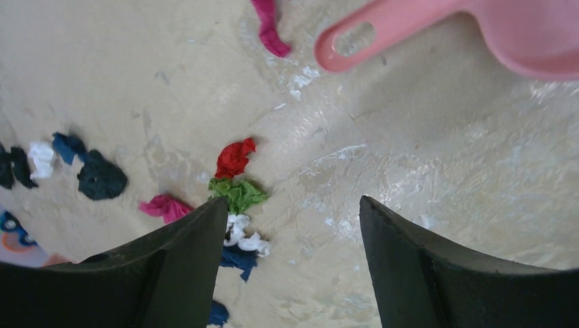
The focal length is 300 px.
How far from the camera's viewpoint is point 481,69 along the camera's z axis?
175 mm

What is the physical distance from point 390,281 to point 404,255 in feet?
0.054

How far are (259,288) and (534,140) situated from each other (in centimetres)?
30.9

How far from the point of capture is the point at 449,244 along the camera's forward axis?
0.093m

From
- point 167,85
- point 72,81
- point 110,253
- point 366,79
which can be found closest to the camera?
point 110,253

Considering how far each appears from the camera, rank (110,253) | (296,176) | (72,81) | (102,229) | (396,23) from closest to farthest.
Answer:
(110,253) → (396,23) → (296,176) → (72,81) → (102,229)

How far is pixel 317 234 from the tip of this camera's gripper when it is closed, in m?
0.142

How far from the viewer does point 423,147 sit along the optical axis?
8.18 inches

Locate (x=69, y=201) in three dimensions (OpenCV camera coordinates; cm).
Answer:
(-38.3, 5.6, 49.7)

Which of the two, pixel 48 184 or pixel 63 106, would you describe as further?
pixel 48 184

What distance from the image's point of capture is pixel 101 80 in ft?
1.084

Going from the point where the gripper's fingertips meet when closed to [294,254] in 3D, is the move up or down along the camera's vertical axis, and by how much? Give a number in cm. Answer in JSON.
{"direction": "down", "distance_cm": 6.4}

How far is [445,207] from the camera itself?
0.717ft

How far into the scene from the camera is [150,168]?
1.173 ft

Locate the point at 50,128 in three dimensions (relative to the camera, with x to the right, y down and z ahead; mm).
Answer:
(-355, -57, 425)

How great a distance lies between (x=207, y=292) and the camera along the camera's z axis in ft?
0.384

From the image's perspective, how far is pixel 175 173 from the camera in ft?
1.114

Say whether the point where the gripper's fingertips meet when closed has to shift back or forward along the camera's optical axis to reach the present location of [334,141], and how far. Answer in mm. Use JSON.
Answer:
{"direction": "forward", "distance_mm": 88}

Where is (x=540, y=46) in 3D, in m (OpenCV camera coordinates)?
(0.133, -0.066, 0.159)

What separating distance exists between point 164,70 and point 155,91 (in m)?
0.028

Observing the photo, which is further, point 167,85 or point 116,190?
point 116,190

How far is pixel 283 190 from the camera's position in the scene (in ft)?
0.917

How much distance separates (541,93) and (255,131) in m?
0.203

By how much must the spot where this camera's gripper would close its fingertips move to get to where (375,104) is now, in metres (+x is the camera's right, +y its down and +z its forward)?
(0.059, -0.071, 0.062)

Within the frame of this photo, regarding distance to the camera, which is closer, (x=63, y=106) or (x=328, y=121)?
(x=328, y=121)

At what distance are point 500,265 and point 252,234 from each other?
10.81 inches

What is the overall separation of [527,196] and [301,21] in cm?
19.2
